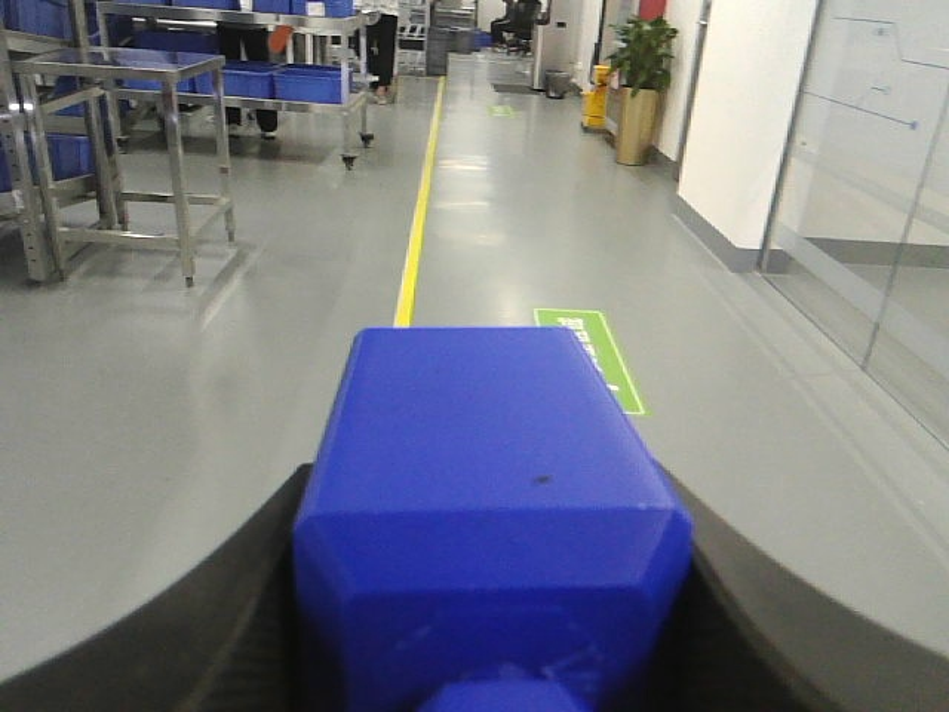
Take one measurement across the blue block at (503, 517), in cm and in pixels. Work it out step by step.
True size ~ 4.8 cm
Endpoints: (295, 522), (686, 514)
Size in pixels = sqrt((686 - 295)**2 + (522 - 514)**2) = 391 px
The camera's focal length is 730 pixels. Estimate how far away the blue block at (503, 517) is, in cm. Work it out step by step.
Depth = focal length * true size / size in pixels = 730 * 4.8 / 391 = 9.0 cm
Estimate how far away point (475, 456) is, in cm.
10.7
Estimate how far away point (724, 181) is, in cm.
352.5
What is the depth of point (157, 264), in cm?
293.3
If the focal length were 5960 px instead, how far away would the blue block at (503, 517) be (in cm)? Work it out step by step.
Depth = focal length * true size / size in pixels = 5960 * 4.8 / 391 = 73.2 cm
